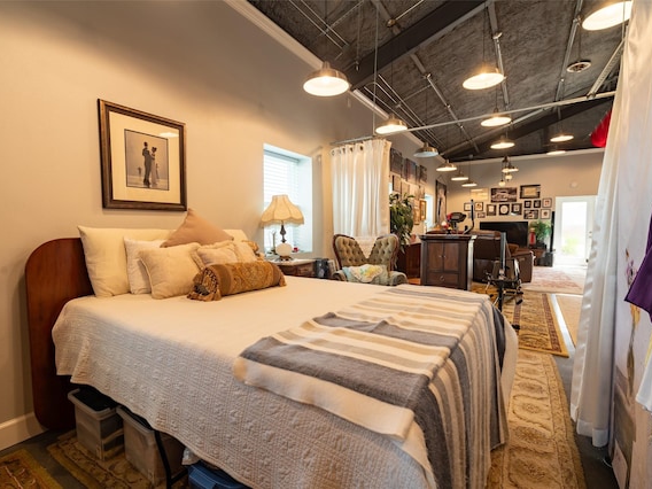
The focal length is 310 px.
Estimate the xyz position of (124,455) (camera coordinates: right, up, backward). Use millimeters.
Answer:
(-1040, -1084, -1545)

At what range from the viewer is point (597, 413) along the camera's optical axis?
1575 mm

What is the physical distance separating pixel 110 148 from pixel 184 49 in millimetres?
1112

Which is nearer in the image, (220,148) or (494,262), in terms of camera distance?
(220,148)

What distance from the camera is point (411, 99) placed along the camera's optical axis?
18.0 feet

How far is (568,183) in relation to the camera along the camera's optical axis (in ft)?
29.6

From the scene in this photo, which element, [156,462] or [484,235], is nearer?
[156,462]

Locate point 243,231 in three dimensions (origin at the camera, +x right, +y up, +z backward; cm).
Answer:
(-85, 14, -314)

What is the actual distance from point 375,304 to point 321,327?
462mm

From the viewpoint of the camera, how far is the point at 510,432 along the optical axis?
1753 mm

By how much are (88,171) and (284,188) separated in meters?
2.21

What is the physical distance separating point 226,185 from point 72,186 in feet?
4.08

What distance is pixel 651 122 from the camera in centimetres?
119

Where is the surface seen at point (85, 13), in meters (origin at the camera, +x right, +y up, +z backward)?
(-1.54, 1.48, -1.91)

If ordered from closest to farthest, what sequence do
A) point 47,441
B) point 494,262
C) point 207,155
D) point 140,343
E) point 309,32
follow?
point 140,343 < point 47,441 < point 207,155 < point 309,32 < point 494,262

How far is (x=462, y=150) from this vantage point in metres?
9.84

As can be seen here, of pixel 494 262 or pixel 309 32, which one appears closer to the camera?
pixel 309 32

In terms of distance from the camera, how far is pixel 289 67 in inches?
145

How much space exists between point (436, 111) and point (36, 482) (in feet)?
23.0

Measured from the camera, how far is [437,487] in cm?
69

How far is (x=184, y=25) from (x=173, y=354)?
2.69 metres

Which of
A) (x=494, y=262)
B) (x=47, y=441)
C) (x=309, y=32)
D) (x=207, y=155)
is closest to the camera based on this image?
(x=47, y=441)

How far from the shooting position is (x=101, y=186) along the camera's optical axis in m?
2.02
